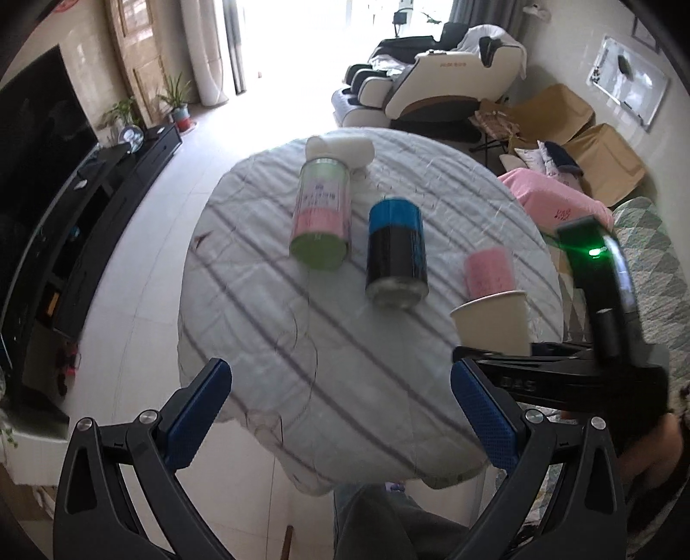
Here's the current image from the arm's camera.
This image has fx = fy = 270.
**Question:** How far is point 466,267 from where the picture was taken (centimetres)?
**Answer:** 29 cm

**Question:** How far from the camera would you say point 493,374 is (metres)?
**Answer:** 0.13 m

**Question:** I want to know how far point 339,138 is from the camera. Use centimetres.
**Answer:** 34 cm

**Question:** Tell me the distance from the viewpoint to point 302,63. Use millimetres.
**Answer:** 2268 mm

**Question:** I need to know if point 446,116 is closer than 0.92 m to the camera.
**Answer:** no

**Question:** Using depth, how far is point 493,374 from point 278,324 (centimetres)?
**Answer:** 21 cm

